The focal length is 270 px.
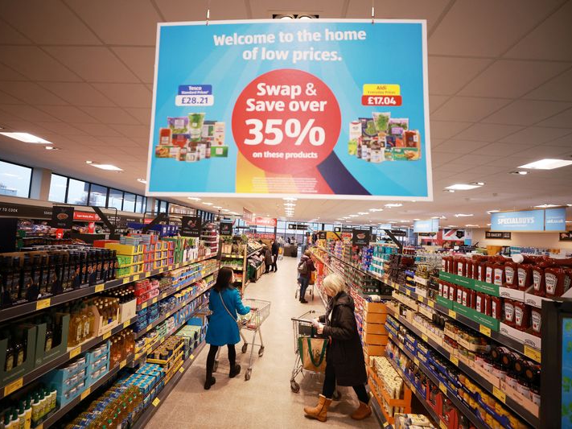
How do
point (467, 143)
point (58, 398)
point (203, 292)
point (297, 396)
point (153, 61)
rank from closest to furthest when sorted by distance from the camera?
1. point (58, 398)
2. point (153, 61)
3. point (297, 396)
4. point (467, 143)
5. point (203, 292)

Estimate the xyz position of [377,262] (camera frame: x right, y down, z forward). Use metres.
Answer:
(1.55, 0.82, 4.71)

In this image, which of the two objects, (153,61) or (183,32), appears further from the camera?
(153,61)

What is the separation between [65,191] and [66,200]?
344 millimetres

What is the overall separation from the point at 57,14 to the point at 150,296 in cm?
290

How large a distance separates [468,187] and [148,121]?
28.7 ft

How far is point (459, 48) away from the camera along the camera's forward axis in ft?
7.91

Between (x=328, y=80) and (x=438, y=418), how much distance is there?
119 inches

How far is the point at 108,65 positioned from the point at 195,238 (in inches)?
125

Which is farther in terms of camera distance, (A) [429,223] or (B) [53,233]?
(A) [429,223]

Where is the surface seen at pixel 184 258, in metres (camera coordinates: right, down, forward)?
(-1.74, 0.75, 4.61)

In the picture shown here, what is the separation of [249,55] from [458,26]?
1.77 m

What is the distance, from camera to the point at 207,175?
1350 millimetres

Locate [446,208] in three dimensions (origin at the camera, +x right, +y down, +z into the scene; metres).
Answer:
(7.76, -0.32, 13.59)

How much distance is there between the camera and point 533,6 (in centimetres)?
194

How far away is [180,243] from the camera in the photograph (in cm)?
438

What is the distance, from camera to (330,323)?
3.36 m

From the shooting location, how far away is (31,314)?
2119mm

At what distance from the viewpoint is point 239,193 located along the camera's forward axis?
1.31 m

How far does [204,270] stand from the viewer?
598cm

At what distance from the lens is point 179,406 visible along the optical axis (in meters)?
3.29

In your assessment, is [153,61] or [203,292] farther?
[203,292]

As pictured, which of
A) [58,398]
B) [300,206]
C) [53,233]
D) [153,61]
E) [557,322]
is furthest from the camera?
[300,206]
